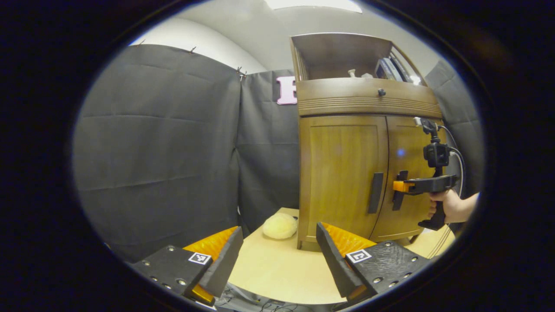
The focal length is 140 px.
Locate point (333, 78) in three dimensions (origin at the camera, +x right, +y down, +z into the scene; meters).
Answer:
(0.176, -0.281, 0.338)

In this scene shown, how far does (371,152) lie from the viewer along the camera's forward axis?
0.332 metres

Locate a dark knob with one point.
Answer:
[381, 92]

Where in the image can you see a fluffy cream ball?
(280,225)

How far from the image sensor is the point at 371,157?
333 mm

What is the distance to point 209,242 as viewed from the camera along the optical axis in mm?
90

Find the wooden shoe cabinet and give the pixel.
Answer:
(342, 173)

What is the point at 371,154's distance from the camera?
0.332 m

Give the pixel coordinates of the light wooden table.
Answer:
[277,273]

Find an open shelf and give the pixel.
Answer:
(347, 56)

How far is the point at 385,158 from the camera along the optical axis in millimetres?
315

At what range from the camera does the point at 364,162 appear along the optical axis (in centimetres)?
34.2

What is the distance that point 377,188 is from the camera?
316mm

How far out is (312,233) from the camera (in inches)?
16.29
